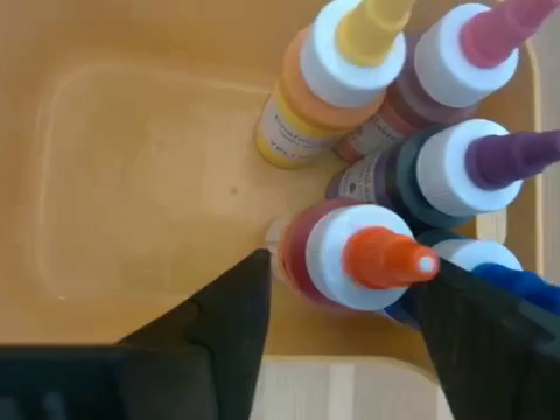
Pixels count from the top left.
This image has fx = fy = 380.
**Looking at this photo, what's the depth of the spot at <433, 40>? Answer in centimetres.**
10.3 cm

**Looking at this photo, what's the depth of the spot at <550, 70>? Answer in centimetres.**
21.3 cm

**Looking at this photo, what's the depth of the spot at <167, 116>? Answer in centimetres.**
17.7 cm

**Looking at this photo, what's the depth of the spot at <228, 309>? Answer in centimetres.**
6.8 cm

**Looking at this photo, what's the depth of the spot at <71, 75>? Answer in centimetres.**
17.3 cm

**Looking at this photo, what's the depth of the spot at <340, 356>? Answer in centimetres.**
13.2 cm

